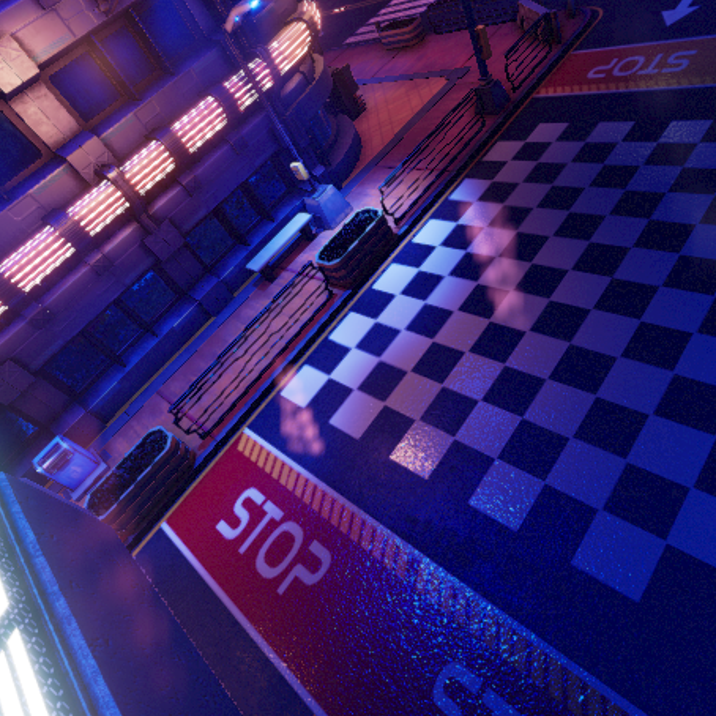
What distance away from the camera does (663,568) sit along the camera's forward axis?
665cm

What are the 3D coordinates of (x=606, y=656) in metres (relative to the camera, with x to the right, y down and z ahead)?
(3.17, 3.79, 6.36)

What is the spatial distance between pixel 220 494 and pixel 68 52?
10482mm

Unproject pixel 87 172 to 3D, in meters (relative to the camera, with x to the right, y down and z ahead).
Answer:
(-6.28, -4.35, 12.01)

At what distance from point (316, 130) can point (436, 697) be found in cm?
1608

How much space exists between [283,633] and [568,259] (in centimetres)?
917

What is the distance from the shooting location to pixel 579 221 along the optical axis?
11375 mm

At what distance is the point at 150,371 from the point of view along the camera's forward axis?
575 inches

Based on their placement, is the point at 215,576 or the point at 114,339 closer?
the point at 215,576

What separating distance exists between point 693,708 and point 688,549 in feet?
5.98

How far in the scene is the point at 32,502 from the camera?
2.60 m

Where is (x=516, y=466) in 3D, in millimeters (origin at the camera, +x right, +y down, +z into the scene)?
(2695, 1814, 8443)

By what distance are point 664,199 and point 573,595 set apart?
28.1 ft

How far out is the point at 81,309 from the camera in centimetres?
1294

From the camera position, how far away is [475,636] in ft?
23.6

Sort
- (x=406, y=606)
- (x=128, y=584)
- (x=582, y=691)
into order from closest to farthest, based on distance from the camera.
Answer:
(x=128, y=584), (x=582, y=691), (x=406, y=606)

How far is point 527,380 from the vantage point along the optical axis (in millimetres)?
9367

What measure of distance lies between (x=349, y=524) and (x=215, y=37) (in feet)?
41.4

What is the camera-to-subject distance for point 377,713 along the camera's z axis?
23.5 feet

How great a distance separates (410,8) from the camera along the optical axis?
27373 millimetres

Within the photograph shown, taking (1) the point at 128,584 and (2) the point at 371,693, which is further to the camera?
(2) the point at 371,693

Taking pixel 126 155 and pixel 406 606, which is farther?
pixel 126 155

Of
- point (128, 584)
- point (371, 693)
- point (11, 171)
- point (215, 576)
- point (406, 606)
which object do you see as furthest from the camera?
point (11, 171)
